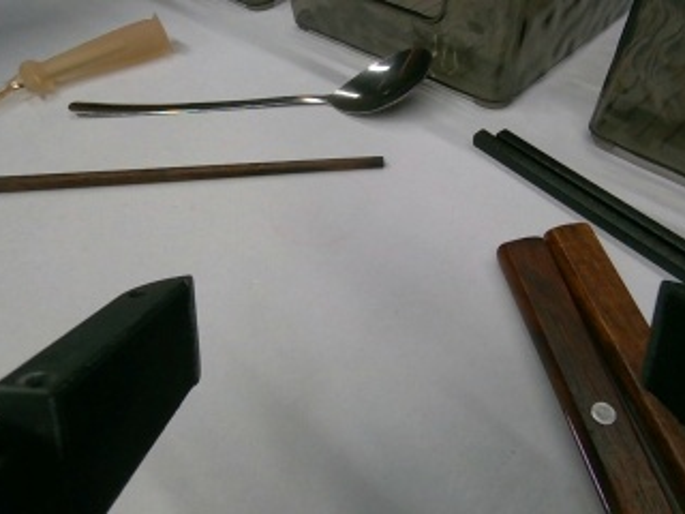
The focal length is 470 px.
Q: Depth order question: does the spot at (315, 95) come after the spot at (347, 189) going away from the camera? (Y/N)
A: Y.
Q: What's the length of the vector from the spot at (596, 35) to the metal spoon at (369, 88)? A rough figure will do.
A: About 132 mm.
Q: the camera and the metal spoon at (369, 88) less than 110 mm apart? (Y/N)
A: N.
Q: From where this photo was taken, how far away is the spot at (335, 313)? A rough figure will do.
A: About 151 mm.
Q: Depth-wise, the spot at (623, 303) or the spot at (328, 138): which comes first?
A: The spot at (623, 303).
